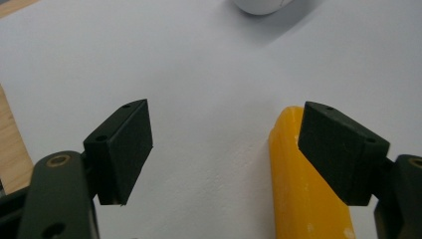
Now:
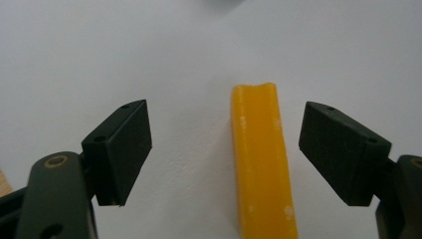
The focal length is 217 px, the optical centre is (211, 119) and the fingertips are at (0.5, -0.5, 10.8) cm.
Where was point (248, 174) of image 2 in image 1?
[304, 192]
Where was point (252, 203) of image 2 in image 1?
[310, 222]
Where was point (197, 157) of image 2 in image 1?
[234, 177]
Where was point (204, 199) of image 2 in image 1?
[240, 221]
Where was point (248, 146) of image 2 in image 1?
[303, 164]
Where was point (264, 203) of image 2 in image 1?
[323, 223]
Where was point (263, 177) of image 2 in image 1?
[320, 196]
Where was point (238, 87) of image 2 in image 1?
[290, 108]
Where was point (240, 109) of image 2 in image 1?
[293, 128]
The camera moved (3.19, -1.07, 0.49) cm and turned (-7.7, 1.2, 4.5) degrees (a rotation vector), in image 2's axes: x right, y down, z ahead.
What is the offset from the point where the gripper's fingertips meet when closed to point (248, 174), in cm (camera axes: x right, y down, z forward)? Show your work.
In image 1: (304, 192)
Lens distortion: small
With the camera's turn undone = (304, 192) rotated by (7.7, -1.2, -4.5) degrees = (300, 153)
Disparity in x = 300 - 248 = 52 px
Pixels from centre = 300 - 211 = 89 px
Depth = (focal length * move right - pixels from centre * move ahead) / disparity = (217 * 3.19 - 89 * 0.49) / 52 = (692.23 - 43.61) / 52 = 648.62 / 52 = 12.5 cm
Right of the camera = (x - centre x) * depth / focal length = (248 - 211) * 12.5 / 217 = 2.1 cm
Down from the camera = (y - centre y) * depth / focal length = (174 - 119) * 12.5 / 217 = 3.2 cm
Offset = (right, down, depth) - fingertips = (2.1, 3.2, 12.5) - (0.5, -0.5, 10.8) = (1.6, 3.7, 1.7) cm
Is that point where the fingertips would close? no
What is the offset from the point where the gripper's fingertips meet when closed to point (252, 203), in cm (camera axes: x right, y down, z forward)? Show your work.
In image 1: (310, 222)
Lens distortion: small
With the camera's turn undone = (310, 222) rotated by (7.7, -1.2, -4.5) degrees = (306, 180)
Disparity in x = 306 - 252 = 54 px
Pixels from centre = 306 - 211 = 95 px
Depth = (focal length * move right - pixels from centre * move ahead) / disparity = (217 * 3.19 - 95 * 0.49) / 54 = (692.23 - 46.55) / 54 = 645.68 / 54 = 12.0 cm
Right of the camera = (x - centre x) * depth / focal length = (252 - 211) * 12.0 / 217 = 2.3 cm
Down from the camera = (y - centre y) * depth / focal length = (203 - 119) * 12.0 / 217 = 4.6 cm
Offset = (right, down, depth) - fingertips = (2.3, 4.6, 12.0) - (0.5, -0.5, 10.8) = (1.8, 5.1, 1.2) cm
Is that point where the fingertips would close? no
